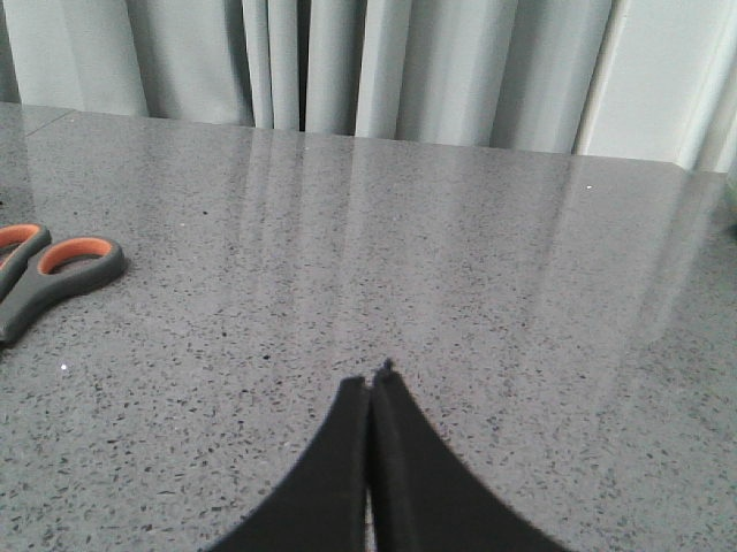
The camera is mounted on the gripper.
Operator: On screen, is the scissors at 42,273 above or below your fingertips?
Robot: Above.
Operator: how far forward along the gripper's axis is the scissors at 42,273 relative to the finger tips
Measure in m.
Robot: 0.167 metres.
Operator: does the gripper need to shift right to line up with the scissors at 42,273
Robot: No.
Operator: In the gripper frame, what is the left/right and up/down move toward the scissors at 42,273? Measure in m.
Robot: Left: 0.163 metres, down: 0.033 metres.
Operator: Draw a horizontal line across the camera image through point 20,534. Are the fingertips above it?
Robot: Yes.
